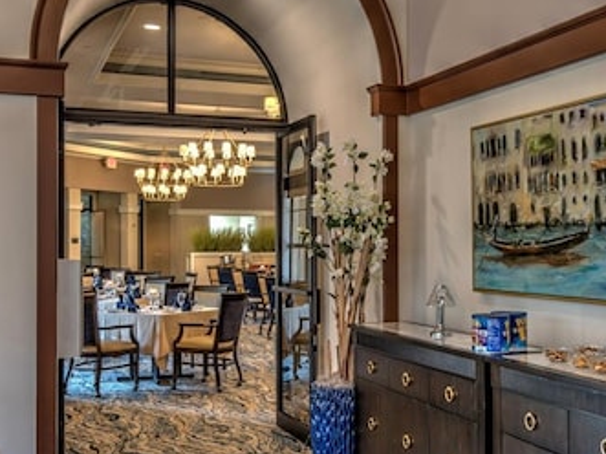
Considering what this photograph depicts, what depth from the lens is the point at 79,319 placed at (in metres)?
4.35

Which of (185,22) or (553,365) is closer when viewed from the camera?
(553,365)

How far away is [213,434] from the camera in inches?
234

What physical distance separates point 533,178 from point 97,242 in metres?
14.9

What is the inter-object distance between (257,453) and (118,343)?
9.32ft

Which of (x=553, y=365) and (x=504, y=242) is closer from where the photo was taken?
(x=553, y=365)

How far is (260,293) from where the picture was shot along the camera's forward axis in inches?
511

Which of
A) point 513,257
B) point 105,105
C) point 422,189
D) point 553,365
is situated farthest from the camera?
point 105,105

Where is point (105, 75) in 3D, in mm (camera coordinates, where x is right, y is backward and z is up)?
(-1419, -5672, 1086)

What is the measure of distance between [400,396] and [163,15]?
345cm

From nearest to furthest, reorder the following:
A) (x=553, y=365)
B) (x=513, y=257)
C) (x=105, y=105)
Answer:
(x=553, y=365)
(x=513, y=257)
(x=105, y=105)

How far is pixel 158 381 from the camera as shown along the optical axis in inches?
318

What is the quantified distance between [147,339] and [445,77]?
466cm

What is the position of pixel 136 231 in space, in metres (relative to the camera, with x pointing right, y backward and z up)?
(-3.73, -17.57, -0.11)

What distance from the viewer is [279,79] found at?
240 inches

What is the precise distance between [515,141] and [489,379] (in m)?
1.22

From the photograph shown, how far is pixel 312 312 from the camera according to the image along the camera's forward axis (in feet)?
18.0

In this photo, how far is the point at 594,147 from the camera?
319cm

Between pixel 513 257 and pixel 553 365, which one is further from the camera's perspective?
pixel 513 257

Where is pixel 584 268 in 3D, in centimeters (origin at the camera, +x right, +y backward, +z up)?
(121, -325, -18)

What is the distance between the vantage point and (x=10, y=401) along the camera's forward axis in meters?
4.12

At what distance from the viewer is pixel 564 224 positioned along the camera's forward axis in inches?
133

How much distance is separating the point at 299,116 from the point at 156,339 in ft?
10.2
